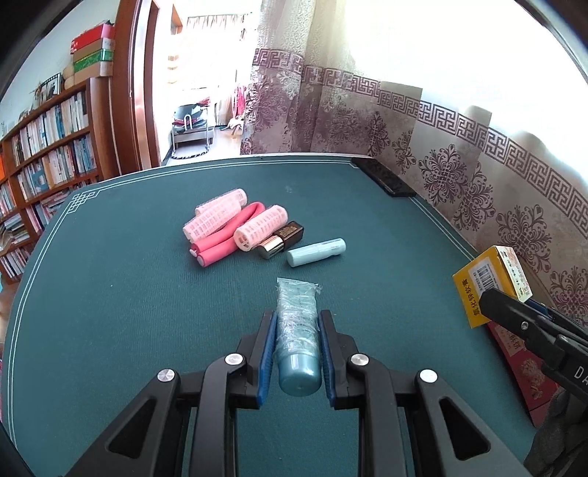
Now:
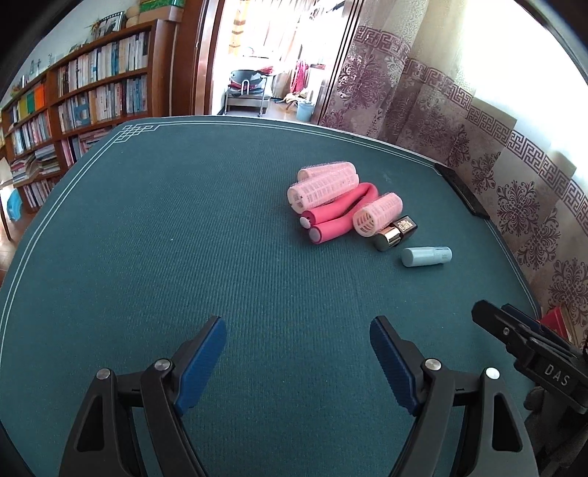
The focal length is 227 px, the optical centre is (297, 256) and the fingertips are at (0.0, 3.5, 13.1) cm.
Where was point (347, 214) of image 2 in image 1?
[230, 236]
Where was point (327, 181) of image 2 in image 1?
[209, 214]
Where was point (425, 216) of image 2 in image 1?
[328, 213]
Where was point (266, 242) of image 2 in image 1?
[173, 274]
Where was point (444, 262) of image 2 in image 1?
[339, 253]
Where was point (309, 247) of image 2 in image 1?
[203, 271]
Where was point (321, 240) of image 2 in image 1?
[205, 264]
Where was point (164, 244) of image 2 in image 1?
[105, 290]
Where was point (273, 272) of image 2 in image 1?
[175, 297]
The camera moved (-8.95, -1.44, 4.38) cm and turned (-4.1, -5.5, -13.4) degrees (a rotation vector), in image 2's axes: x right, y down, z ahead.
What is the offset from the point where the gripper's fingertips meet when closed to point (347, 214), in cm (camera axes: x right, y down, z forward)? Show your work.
In image 1: (230, 236)
Lens distortion: small
Without the rotation = (230, 236) rotated by (4.1, 5.5, 13.4) degrees = (261, 208)
Disparity in x = 261 − 347 = -86 px
Pixels from centre = 261 − 297 = -36 px
Depth = (focal length × move right − pixels from centre × move ahead) / disparity = (227 × (-8.95) − (-36) × 4.38) / (-86) = (-2031.65 − (-157.68)) / (-86) = -1873.97 / (-86) = 21.8 cm
Right of the camera ≈ 5.0 cm
Down from the camera ≈ -4.1 cm
From the fingertips = (right, down, depth) − fingertips = (5.0, -4.1, 21.8) − (0.0, 3.5, 13.1) = (5.0, -7.6, 8.7) cm
Between the fingers? no
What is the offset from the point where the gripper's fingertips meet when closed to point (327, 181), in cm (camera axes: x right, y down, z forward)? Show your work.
In image 1: (209, 214)
Lens distortion: too large to triangulate
Depth ≈ 20.4 cm
Right of the camera ≈ 2.8 cm
Down from the camera ≈ -7.1 cm
From the fingertips = (right, down, depth) − fingertips = (2.8, -7.1, 20.4) − (0.0, 3.5, 13.1) = (2.8, -10.6, 7.3) cm
Between the fingers? no
